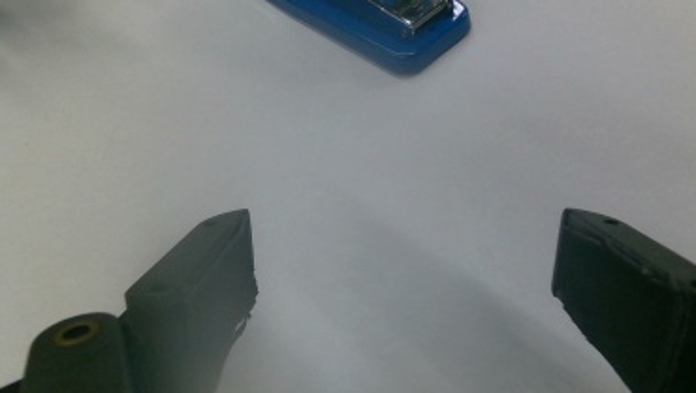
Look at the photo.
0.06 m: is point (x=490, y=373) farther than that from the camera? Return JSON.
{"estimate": true}
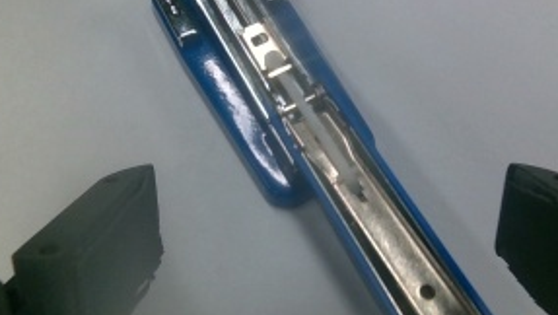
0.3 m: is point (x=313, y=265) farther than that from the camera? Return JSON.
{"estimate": false}
